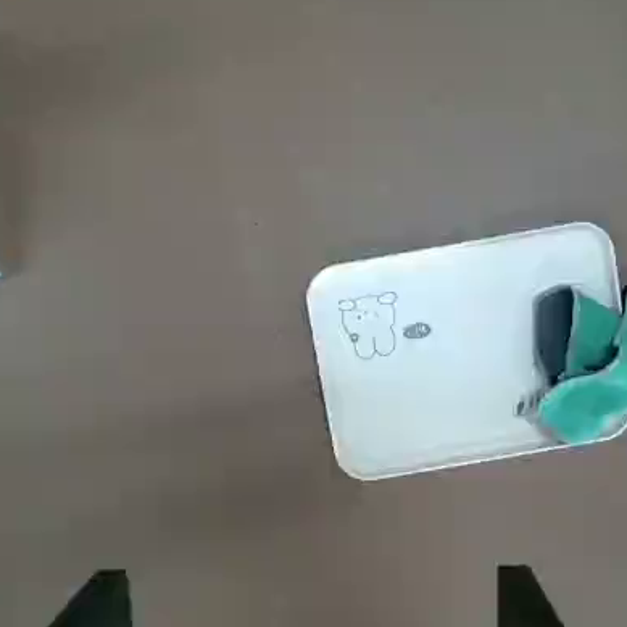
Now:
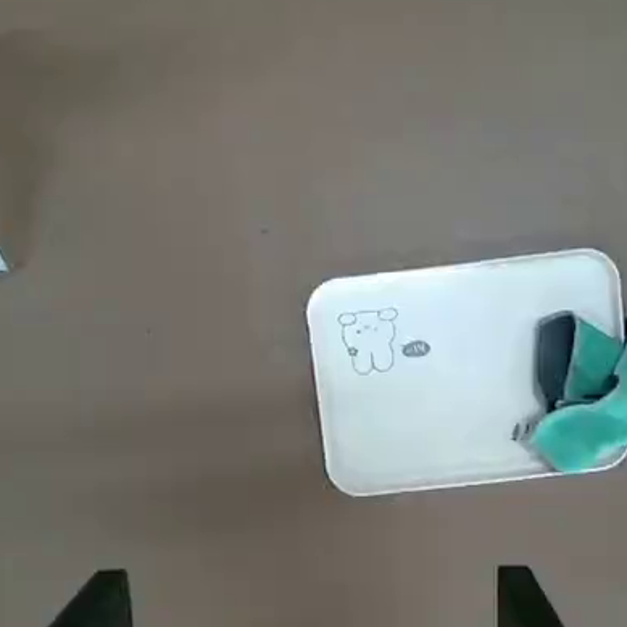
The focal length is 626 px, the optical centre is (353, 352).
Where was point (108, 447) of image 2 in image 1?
[115, 447]
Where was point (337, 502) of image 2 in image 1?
[348, 486]
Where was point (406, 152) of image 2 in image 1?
[397, 135]
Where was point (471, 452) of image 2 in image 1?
[477, 430]
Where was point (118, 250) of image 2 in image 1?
[113, 249]
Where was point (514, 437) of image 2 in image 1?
[519, 413]
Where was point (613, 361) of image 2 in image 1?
[612, 332]
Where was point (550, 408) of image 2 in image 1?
[553, 382]
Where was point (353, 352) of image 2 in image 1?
[355, 337]
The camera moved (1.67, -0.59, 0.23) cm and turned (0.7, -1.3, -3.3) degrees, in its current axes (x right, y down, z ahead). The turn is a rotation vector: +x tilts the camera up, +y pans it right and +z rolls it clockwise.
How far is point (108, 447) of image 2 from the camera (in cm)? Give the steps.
Same point in image 1: (115, 447)
Lens distortion: small
Corrected for the turn = (115, 447) rotated by (-0.7, 1.3, 3.3) degrees = (125, 441)
Disparity in x = 125 - 108 = 17 px
Pixels from centre = 125 - 353 = -228 px
Depth = (focal length * move right - pixels from centre * move ahead) / disparity = (626 * 1.67 - (-228) * 0.23) / 17 = (1045.42 - (-52.44)) / 17 = 1097.86 / 17 = 64.6 cm
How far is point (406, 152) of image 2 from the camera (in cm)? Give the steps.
Same point in image 1: (397, 135)
Lens distortion: small
Corrected for the turn = (397, 135) rotated by (-0.7, 1.3, 3.3) degrees = (423, 146)
Disparity in x = 423 - 406 = 17 px
Pixels from centre = 423 - 353 = 70 px
Depth = (focal length * move right - pixels from centre * move ahead) / disparity = (626 * 1.67 - 70 * 0.23) / 17 = (1045.42 - 16.1) / 17 = 1029.32 / 17 = 60.5 cm
